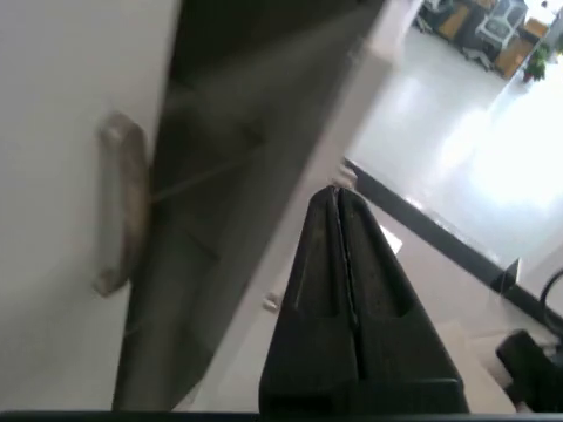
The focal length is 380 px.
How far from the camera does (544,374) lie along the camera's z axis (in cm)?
29.8

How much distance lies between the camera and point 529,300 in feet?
4.280

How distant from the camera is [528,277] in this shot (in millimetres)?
1294

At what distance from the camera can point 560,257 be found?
4.040 ft

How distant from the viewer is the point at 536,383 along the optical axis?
298 millimetres

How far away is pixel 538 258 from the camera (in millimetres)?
1294
